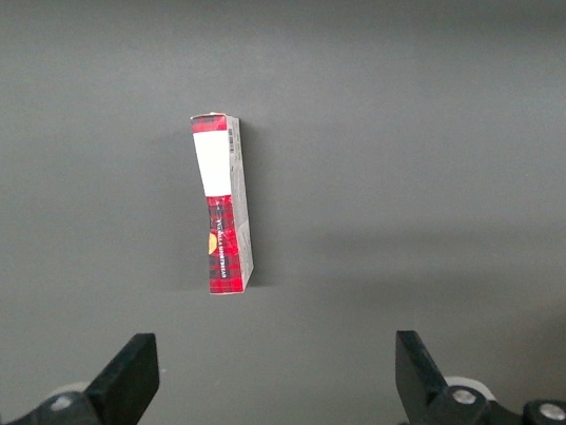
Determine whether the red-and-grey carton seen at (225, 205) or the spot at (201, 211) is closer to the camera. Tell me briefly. Should be the red-and-grey carton seen at (225, 205).
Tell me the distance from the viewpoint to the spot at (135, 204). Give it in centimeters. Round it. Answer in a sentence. The spot at (135, 204) sits about 55 cm away.
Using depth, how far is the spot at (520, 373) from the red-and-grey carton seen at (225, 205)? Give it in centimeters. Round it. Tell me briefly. roughly 49 cm
